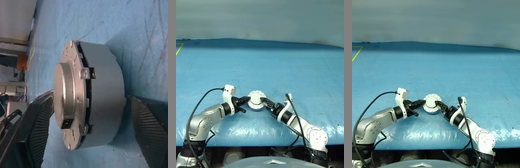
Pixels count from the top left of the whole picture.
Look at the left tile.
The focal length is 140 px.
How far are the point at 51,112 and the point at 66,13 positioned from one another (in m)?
0.218

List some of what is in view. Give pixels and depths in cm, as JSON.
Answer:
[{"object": "motor housing", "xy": [103, 101], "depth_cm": 9.1}]

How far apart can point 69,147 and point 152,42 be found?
10.1 centimetres

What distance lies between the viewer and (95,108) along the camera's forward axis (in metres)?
0.089

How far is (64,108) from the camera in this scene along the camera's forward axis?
9.5 centimetres

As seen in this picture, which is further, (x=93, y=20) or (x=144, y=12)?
(x=93, y=20)

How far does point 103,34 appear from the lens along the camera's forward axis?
15.0 cm

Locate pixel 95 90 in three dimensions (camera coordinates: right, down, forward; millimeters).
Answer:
(7, 4, 89)

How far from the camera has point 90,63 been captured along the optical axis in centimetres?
9.5

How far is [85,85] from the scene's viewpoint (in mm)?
88

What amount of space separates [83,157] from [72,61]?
122 millimetres

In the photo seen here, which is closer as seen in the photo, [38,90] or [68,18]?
[68,18]

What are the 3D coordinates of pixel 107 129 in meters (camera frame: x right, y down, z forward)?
(0.016, 0.032, 0.098)

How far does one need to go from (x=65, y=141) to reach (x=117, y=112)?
0.059m

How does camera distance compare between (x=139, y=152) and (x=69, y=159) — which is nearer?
(x=139, y=152)

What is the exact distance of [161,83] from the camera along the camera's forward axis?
89 mm

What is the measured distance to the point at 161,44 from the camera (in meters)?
0.089

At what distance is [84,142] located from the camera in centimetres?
9.8
